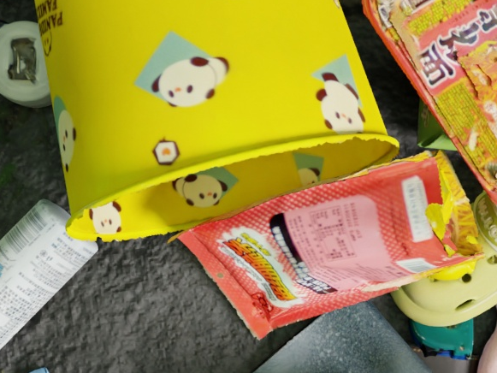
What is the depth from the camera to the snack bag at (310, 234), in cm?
57.5
